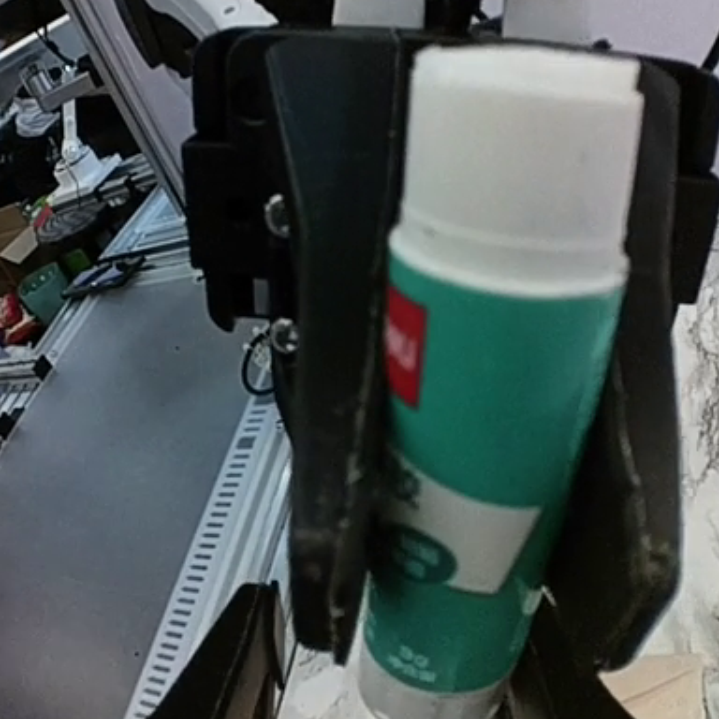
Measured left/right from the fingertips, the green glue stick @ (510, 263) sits 0.9 centimeters right.
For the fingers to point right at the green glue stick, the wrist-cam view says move up.
